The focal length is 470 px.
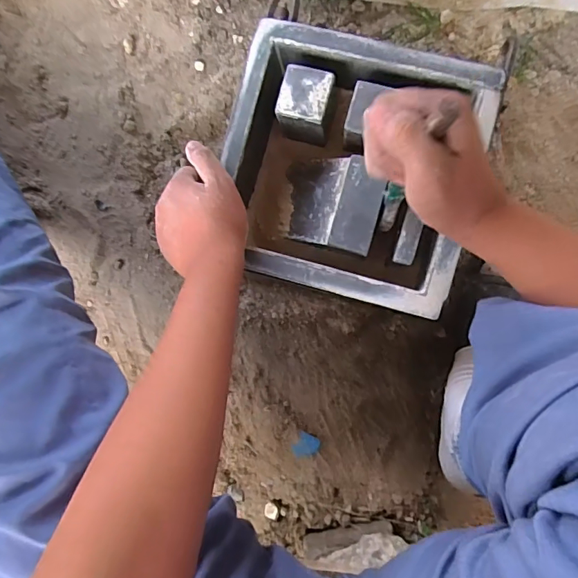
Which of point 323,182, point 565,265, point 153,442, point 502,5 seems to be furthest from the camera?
point 502,5

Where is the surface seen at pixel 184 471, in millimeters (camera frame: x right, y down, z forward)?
(-60, 105, 270)

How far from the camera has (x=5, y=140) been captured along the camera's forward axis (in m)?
0.620

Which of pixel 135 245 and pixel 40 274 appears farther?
pixel 135 245

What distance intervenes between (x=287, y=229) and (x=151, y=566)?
35.2 centimetres

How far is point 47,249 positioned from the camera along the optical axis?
1.646 feet

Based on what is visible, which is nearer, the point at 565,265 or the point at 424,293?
the point at 565,265

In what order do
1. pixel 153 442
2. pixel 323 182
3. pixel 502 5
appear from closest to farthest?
pixel 153 442
pixel 323 182
pixel 502 5

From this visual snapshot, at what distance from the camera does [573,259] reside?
0.986ft

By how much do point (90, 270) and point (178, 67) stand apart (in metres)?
0.283

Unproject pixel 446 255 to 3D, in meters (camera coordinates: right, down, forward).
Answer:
(0.146, -0.031, 0.435)

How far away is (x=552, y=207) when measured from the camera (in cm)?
54.2

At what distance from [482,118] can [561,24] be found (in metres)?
0.220

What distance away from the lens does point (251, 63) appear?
1.515ft

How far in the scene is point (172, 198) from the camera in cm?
44.1

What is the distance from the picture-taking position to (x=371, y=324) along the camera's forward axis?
0.554 metres

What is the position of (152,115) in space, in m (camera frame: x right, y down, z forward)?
(-0.174, -0.220, 0.597)

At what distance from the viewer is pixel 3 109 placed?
2.028 ft

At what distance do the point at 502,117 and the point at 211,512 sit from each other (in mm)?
522

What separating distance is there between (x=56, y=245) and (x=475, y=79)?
53.1 centimetres

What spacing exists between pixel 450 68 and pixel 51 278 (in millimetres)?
437

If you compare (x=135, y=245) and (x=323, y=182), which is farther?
(x=135, y=245)

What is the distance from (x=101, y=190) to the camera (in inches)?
23.92
